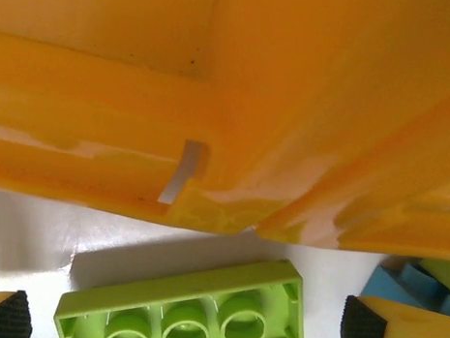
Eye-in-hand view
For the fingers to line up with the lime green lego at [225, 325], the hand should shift 10 mm to the right.
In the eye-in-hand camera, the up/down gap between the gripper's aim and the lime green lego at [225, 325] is 10 mm down.
